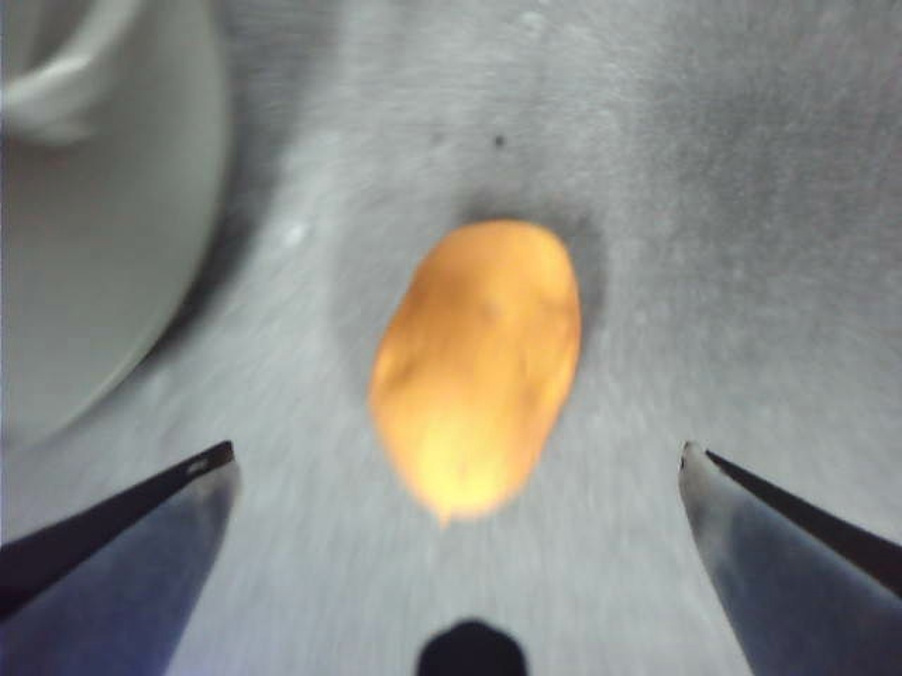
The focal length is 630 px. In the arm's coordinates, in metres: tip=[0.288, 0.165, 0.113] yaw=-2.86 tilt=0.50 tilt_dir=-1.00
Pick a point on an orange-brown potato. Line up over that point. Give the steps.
Orange-brown potato: pixel (477, 355)
Going straight down, the gripper lands at: (487, 444)
Offset right in the image: about -0.003 m
Offset up in the image: about 0.026 m
Image right, in the arm's axes = (cos(yaw), sin(yaw)) = (cos(-2.86), sin(-2.86)) = (-0.961, -0.278)
Image up, in the arm's axes = (-sin(yaw), cos(yaw)) = (0.278, -0.961)
Move = offset right * image right + offset up * image up = -0.003 * (-0.961, -0.278) + 0.026 * (0.278, -0.961) = (0.010, -0.024) m
Goal = tip + move = (0.288, 0.165) + (0.010, -0.024) = (0.298, 0.141) m
Length of the move = sqrt(0.010^2 + (-0.024)^2) = 0.026 m
Lined up already (within 0.02 m)? 0.026 >= 0.02, so no
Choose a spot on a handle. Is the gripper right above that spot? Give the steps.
Handle: pixel (48, 102)
Going straight down, the gripper lands at: (487, 444)
Offset right in the image: about -0.091 m
Offset up in the image: about 0.076 m
Image right, in the arm's axes = (cos(yaw), sin(yaw)) = (cos(-2.86), sin(-2.86)) = (-0.961, -0.278)
Image up, in the arm's axes = (-sin(yaw), cos(yaw)) = (0.278, -0.961)
Move = offset right * image right + offset up * image up = -0.091 * (-0.961, -0.278) + 0.076 * (0.278, -0.961) = (0.109, -0.048) m
Goal = tip + move = (0.288, 0.165) + (0.109, -0.048) = (0.397, 0.117) m
Length of the move = sqrt(0.109^2 + (-0.048)^2) = 0.119 m
Lined up (within 0.02 m)? 0.119 >= 0.02, so no
